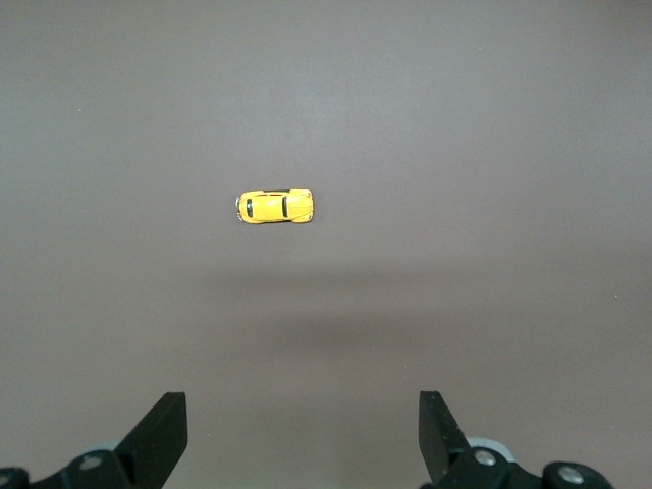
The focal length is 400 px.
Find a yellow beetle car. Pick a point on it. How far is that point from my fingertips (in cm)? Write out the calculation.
Where the fingertips would meet: at (304, 398), depth ≈ 16.4 cm
Yellow beetle car: at (259, 206), depth ≈ 55.2 cm
Ahead = object depth - fingertip depth = 55.2 - 16.4 = 38.8 cm
Right of the fingertips ≈ -8.7 cm
Down from the fingertips ≈ -12.2 cm
Total distance = √(ahead² + right² + down²) = √(38.8² + (-8.7)² + (-12.2)²) = 41.6 cm
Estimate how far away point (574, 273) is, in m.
0.598
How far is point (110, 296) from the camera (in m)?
0.609
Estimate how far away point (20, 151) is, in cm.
56.9
